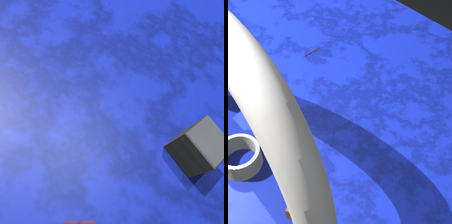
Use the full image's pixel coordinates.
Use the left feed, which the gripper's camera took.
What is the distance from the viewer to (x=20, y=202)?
0.524 feet

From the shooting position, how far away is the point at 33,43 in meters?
0.228

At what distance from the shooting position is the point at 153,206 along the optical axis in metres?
0.192

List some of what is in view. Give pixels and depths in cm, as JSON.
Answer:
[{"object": "cube", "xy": [199, 147], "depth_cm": 19.1}]

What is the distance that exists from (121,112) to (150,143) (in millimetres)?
42

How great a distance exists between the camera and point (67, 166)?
0.600ft

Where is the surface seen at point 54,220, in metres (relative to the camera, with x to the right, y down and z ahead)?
(-0.043, 0.080, 0.162)

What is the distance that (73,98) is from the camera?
0.704 feet

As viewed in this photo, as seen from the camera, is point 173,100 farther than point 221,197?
Yes

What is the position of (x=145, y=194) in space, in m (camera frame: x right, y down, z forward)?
(0.029, 0.072, 0.195)

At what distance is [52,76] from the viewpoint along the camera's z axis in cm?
21.8

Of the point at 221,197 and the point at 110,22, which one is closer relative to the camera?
the point at 221,197

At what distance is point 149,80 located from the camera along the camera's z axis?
258mm

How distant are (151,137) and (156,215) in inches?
2.79

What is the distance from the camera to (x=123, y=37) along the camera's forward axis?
0.278 meters

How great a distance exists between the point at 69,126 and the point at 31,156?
0.139 ft

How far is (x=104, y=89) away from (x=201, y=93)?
12.5 centimetres
